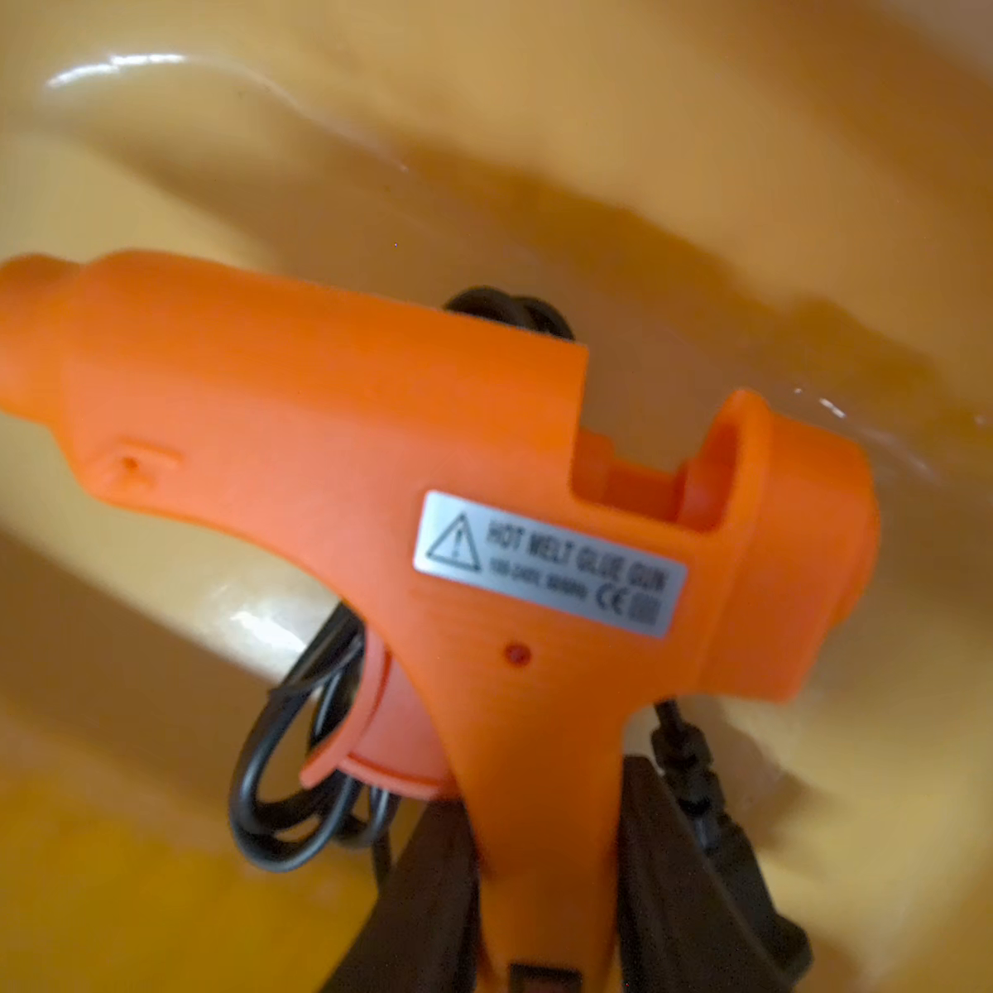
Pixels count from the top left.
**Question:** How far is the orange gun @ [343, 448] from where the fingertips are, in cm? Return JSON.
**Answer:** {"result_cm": 6.9}

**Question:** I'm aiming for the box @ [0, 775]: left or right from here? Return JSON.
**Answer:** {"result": "left"}

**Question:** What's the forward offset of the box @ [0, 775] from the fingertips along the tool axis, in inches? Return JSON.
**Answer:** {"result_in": 0.4}

